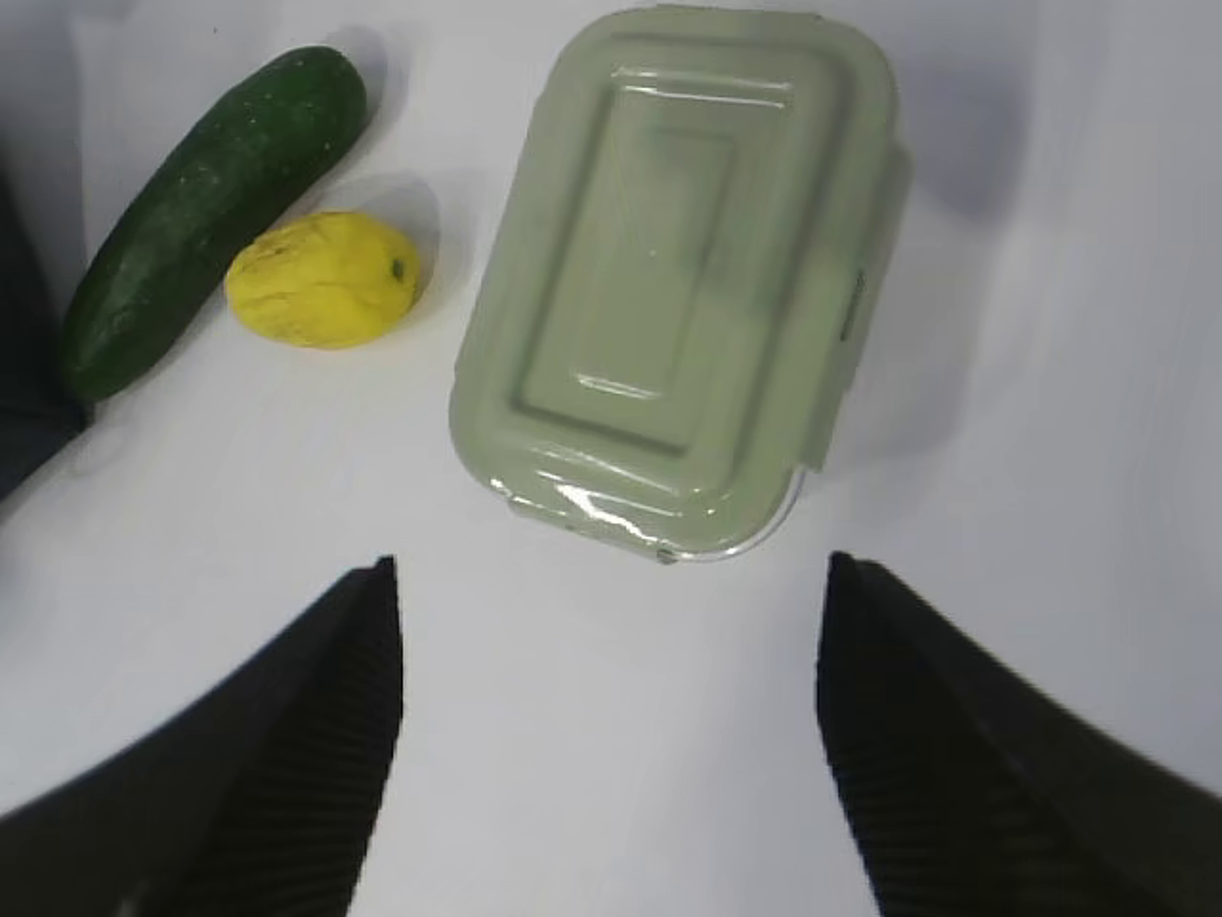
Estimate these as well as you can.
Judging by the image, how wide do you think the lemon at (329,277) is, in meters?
0.046 meters

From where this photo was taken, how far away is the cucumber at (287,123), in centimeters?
34.1 centimeters

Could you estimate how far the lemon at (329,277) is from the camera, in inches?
12.3 inches

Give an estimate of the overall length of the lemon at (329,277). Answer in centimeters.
6.6 centimeters

